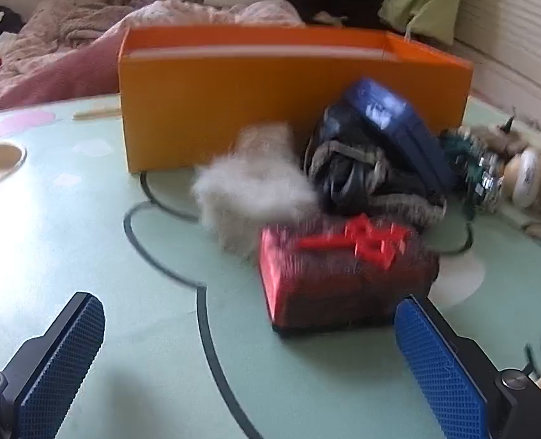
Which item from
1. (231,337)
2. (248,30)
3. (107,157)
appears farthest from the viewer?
(248,30)

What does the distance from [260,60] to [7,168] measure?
18.1 cm

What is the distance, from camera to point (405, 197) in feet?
0.536

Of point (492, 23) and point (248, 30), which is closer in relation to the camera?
point (248, 30)

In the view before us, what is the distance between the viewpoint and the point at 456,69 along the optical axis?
0.755ft

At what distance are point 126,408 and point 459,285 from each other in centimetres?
13.2

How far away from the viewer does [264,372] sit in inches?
4.62

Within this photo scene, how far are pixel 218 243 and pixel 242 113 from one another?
7.8 centimetres

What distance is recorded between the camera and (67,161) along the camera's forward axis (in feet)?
0.736

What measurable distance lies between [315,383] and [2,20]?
135.0 cm

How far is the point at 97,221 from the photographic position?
0.178m

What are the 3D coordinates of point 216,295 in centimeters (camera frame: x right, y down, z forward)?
(-2.0, 2.8, 14.4)

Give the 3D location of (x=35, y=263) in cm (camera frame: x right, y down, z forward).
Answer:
(-10.2, 2.1, 15.0)

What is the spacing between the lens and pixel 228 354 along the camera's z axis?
12.2 cm

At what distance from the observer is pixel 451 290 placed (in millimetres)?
146

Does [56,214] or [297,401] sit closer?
[297,401]

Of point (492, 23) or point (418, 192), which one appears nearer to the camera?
point (418, 192)

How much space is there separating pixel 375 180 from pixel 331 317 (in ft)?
0.210

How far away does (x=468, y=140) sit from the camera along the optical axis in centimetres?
21.2

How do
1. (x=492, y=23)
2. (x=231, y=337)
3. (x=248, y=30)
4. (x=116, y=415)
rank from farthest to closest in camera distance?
(x=492, y=23) → (x=248, y=30) → (x=231, y=337) → (x=116, y=415)

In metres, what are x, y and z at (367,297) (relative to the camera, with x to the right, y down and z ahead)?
(0.032, 0.026, 0.126)

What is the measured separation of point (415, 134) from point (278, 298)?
106mm

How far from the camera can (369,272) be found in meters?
0.123
